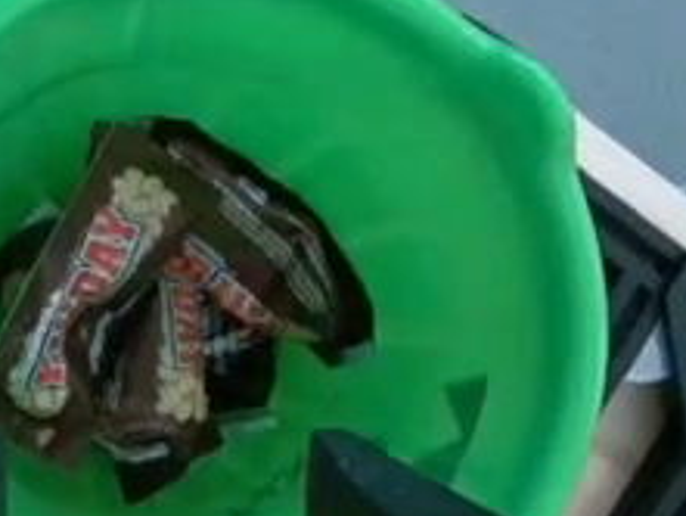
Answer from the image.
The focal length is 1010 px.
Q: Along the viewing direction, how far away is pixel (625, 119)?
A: 1399 millimeters
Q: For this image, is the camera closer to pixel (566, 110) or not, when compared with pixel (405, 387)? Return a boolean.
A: True
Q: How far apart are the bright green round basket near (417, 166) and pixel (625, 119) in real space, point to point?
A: 1189 millimeters
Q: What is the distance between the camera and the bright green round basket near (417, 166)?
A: 263 millimeters
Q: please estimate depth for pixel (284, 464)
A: 312 millimeters
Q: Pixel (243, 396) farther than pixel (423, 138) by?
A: 63 millimeters
